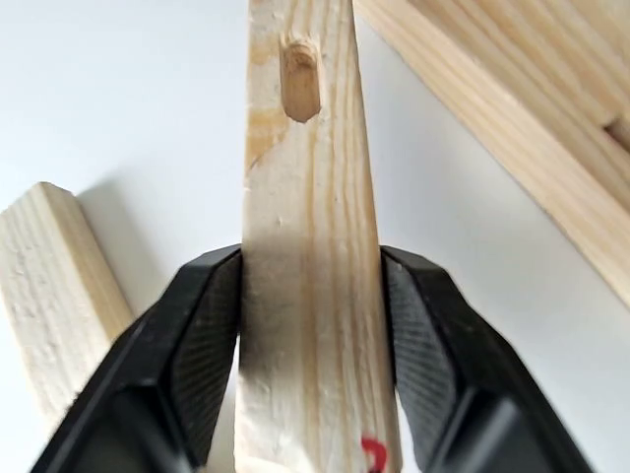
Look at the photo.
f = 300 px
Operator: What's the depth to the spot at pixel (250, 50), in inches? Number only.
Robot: 4.1
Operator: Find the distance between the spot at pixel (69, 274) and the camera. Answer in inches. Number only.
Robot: 5.4
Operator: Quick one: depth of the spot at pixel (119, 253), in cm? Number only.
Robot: 14.8
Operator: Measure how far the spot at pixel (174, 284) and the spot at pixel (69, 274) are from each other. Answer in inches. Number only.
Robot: 4.2
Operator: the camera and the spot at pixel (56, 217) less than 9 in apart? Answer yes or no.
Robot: Yes.
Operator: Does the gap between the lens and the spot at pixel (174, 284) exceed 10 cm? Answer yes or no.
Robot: No.
